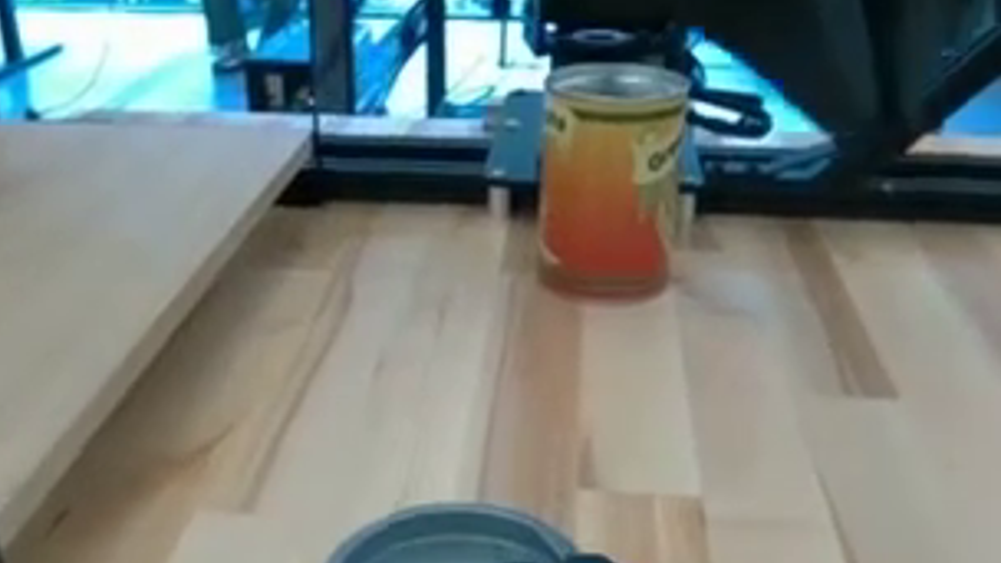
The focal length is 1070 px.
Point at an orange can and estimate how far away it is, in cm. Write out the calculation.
Position in the image: (614, 179)
Opposite edges: (601, 293), (621, 64)
Apparent size = sqrt((621 - 601)^2 + (293 - 64)^2) = 230 px
Physical size ≈ 10.7 cm
Depth = focal length * physical size / apparent size = 1070 * 10.7 / 230 = 49.8 cm
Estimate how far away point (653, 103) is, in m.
0.472
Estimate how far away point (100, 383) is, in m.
0.358
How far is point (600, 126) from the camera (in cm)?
47.8
